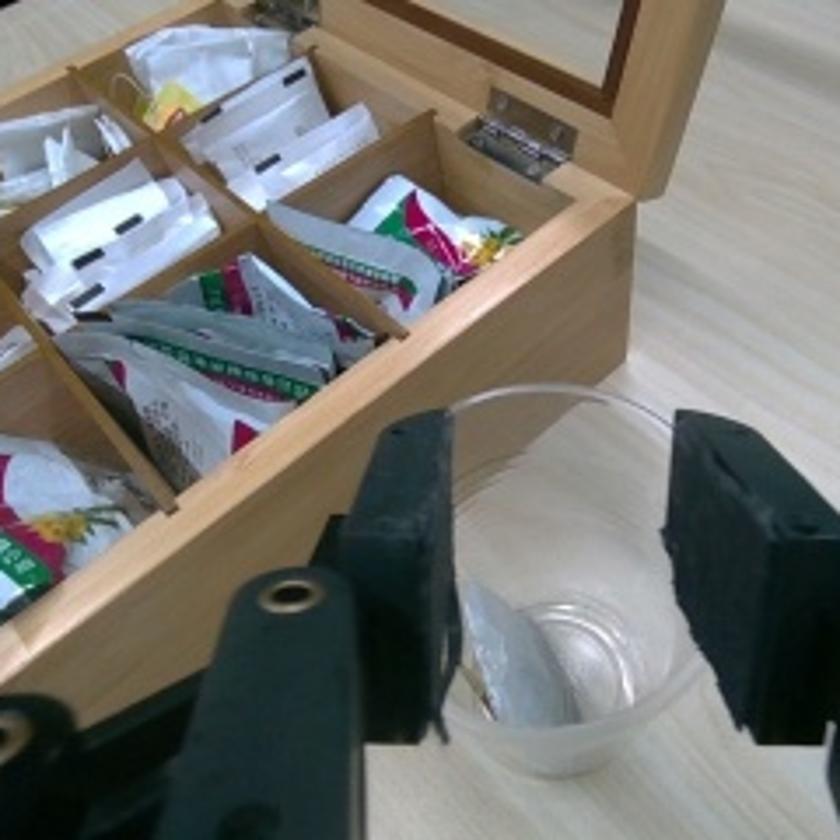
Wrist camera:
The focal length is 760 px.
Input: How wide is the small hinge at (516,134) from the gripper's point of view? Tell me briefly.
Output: Something like 2.1 centimeters.
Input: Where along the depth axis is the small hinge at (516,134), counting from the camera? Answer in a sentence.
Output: I'd estimate 24.3 centimeters.
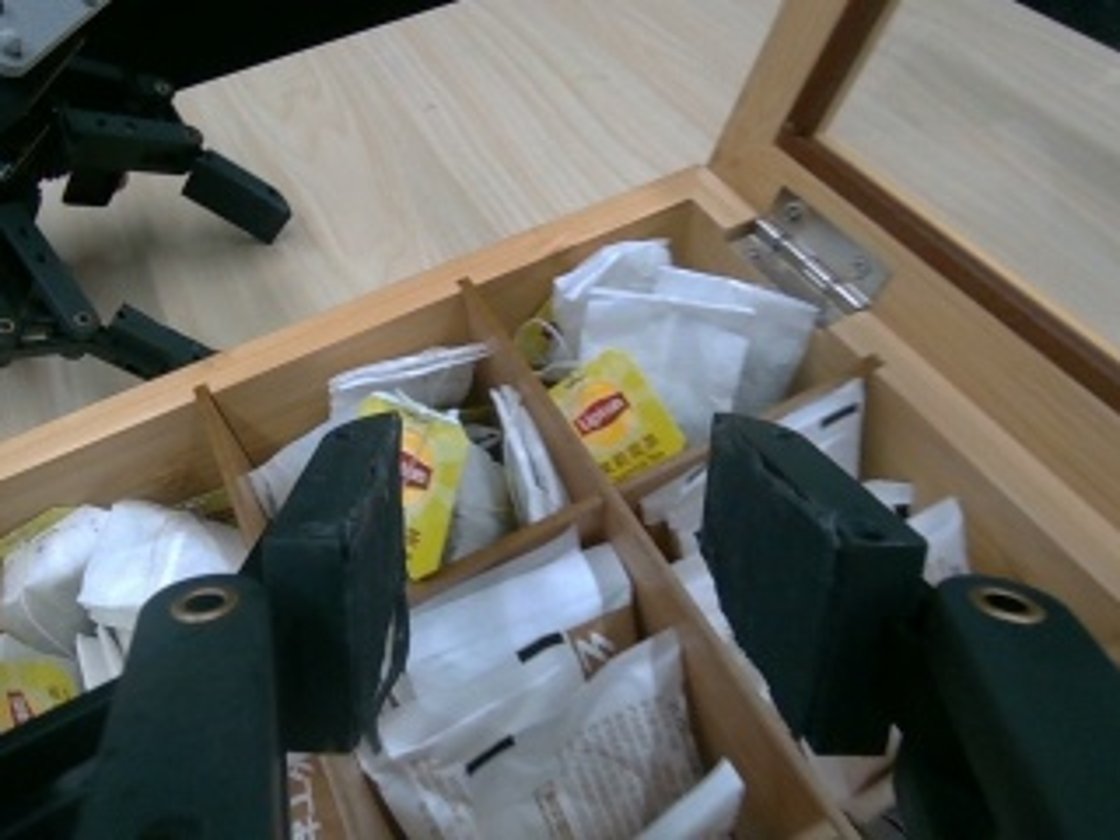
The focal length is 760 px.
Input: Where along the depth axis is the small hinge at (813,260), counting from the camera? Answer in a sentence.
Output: I'd estimate 18.9 centimeters.
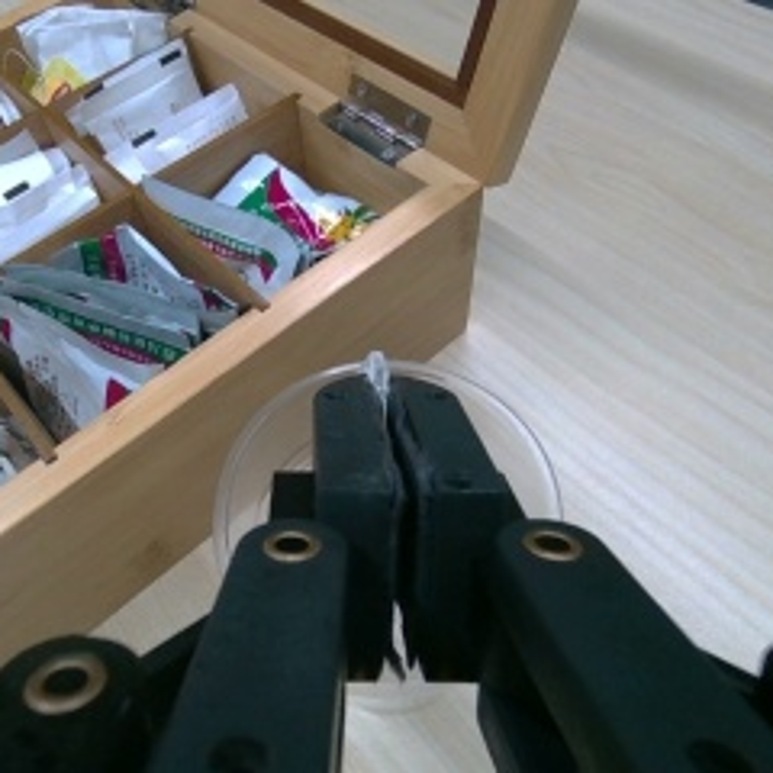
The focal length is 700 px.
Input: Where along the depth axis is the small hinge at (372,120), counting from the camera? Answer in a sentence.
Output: I'd estimate 24.1 centimeters.
